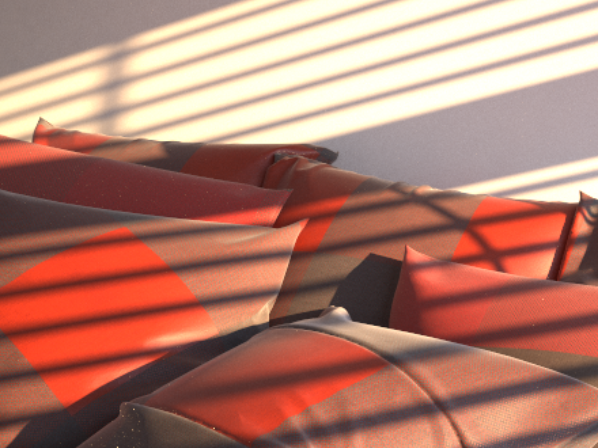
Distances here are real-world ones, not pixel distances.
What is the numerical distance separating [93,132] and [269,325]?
1053mm

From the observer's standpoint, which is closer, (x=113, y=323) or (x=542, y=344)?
(x=542, y=344)

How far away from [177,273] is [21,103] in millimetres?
1273

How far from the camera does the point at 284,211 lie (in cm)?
235

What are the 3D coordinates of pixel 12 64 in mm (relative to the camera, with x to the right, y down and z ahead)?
(-723, -410, 3180)

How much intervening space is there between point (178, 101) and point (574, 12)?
1.00 m

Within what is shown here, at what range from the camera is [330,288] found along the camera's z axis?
2148mm

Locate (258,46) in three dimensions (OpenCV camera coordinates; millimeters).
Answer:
(-90, -405, 2764)

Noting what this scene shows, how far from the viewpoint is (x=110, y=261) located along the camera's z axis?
2.07 metres

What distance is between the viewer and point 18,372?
192 centimetres

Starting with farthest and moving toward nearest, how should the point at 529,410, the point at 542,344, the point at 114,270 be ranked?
the point at 114,270 → the point at 542,344 → the point at 529,410

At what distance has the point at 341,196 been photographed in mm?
2301

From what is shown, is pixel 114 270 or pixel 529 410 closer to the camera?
pixel 529 410

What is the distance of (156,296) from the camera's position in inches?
79.6

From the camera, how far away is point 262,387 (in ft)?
5.19

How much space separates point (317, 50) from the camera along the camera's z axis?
8.79 ft

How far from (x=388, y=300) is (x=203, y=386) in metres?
0.53

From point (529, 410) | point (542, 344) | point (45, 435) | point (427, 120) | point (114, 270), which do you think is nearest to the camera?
point (529, 410)

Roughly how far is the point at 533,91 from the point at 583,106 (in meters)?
0.11

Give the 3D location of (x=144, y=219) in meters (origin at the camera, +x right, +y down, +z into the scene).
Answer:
(-0.27, -0.01, 2.17)

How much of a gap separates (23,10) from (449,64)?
1.22 meters

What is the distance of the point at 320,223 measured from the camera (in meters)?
2.26

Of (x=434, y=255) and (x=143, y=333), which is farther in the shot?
(x=434, y=255)
